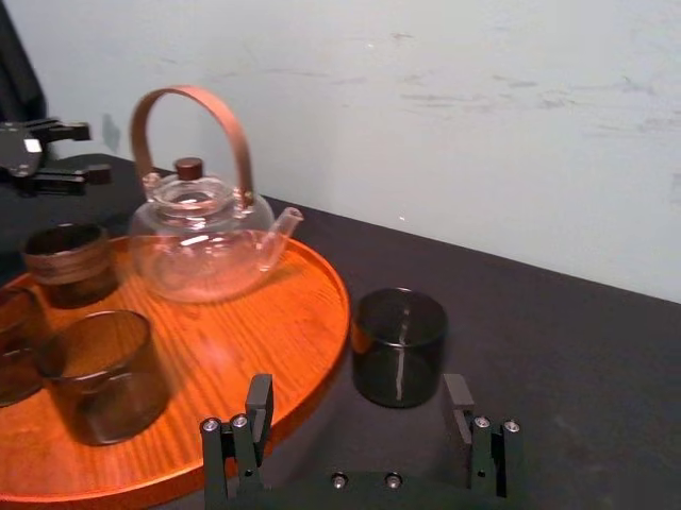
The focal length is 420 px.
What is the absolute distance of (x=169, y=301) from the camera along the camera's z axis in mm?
396

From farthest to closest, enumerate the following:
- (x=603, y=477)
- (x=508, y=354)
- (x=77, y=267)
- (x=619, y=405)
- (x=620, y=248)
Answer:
(x=620, y=248)
(x=77, y=267)
(x=508, y=354)
(x=619, y=405)
(x=603, y=477)

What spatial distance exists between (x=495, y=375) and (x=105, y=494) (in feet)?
0.854

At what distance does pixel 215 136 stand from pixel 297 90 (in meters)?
0.189

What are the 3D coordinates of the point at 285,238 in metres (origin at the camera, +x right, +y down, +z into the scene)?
(-0.053, -0.021, 0.385)

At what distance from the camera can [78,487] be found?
237 mm

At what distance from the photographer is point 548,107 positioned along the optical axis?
39.3 cm

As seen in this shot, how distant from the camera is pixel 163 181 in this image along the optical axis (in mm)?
396

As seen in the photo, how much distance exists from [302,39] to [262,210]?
244 mm

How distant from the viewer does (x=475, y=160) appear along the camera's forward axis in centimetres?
45.3

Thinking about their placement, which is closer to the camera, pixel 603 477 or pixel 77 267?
pixel 603 477

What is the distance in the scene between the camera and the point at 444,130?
457 mm

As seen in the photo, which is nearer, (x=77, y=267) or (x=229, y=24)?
(x=77, y=267)

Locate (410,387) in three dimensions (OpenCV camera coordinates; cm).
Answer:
(4.5, 8.4, 27.8)

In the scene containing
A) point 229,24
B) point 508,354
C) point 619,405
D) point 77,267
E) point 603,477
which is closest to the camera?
point 603,477

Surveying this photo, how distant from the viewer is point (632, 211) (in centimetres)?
39.2

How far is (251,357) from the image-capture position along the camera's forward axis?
32.9 cm

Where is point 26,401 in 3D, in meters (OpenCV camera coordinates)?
(-0.224, 0.099, 0.293)

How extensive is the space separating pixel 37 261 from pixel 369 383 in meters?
0.302

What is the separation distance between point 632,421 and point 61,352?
38.0cm

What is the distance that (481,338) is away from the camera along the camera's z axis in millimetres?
352

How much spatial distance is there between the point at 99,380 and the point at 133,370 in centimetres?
1.9

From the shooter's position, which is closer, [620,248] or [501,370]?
[501,370]
